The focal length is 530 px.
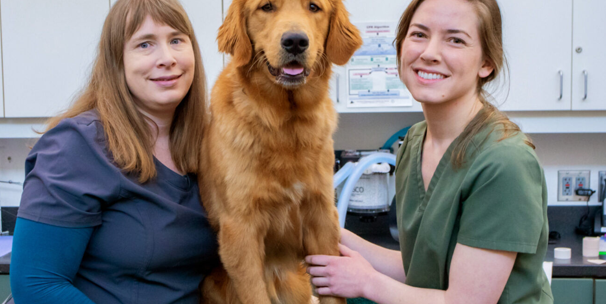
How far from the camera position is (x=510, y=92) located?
8.29 ft

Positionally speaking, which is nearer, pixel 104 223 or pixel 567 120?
pixel 104 223

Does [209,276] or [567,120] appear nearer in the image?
[209,276]

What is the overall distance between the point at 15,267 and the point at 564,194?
276 cm

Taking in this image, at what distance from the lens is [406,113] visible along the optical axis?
301 cm

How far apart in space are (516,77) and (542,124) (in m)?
0.28

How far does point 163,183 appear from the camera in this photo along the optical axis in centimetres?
125

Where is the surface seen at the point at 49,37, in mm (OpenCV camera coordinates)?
(-1216, -548, 2599)

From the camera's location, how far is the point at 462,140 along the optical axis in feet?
3.52

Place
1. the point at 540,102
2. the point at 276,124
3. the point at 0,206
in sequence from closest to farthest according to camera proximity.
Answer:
1. the point at 276,124
2. the point at 540,102
3. the point at 0,206

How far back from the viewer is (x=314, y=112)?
134 centimetres

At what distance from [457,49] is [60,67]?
7.09ft

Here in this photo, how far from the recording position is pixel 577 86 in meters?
2.50

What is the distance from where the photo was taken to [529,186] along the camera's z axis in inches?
38.5

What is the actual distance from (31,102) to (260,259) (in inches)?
73.0

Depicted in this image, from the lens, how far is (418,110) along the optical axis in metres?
2.70

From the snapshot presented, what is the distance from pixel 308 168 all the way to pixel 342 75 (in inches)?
54.4

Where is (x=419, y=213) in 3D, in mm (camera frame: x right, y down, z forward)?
(255, 135, 1157)

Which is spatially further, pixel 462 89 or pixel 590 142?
pixel 590 142

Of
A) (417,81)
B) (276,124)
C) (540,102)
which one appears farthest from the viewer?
(540,102)

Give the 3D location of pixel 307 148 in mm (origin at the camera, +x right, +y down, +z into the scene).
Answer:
(12, -8, 1320)

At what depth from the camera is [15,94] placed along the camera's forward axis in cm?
262

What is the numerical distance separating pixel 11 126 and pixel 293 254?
1.96 meters
